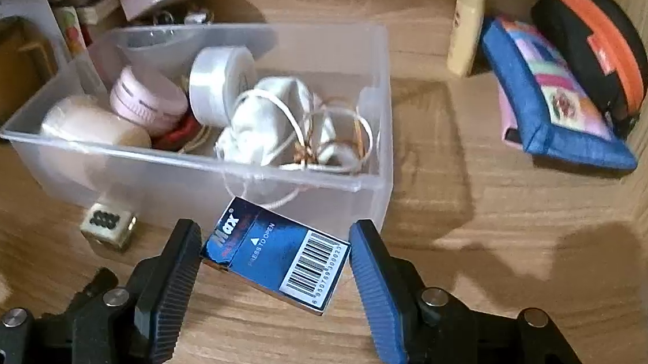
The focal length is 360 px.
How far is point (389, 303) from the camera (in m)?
0.075
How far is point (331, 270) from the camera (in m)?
0.111
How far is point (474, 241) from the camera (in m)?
0.197
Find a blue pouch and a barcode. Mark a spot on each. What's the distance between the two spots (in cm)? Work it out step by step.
Blue pouch: pixel (549, 99), depth ≈ 20.1 cm
Barcode: pixel (313, 268), depth ≈ 11.1 cm
Offset in the image plane ≈ 20.3 cm
Depth offset = 20.1 - 11.1 = 9.0 cm
Straight-line distance = √(offset in the image plane² + depth offset²) = √(20.3² + 9.0²) = 22.2 cm
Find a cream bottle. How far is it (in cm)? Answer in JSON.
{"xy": [464, 35], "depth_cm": 30.3}
